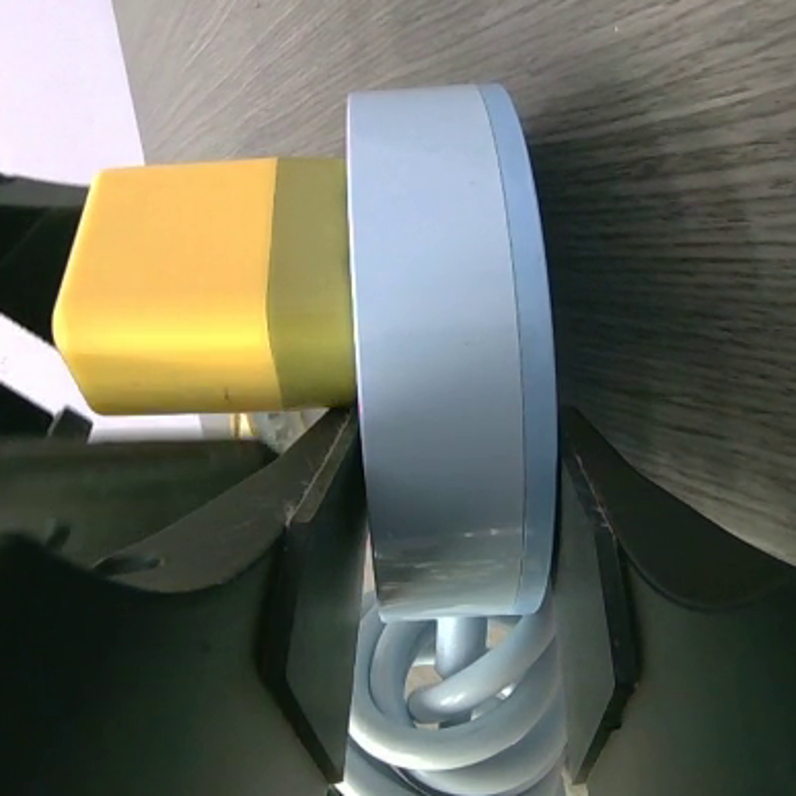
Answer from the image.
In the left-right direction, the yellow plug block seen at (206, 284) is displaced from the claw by 3.9 centimeters to the left.
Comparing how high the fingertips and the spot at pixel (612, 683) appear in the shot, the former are higher.
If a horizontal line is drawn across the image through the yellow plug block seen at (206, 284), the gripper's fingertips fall below it.
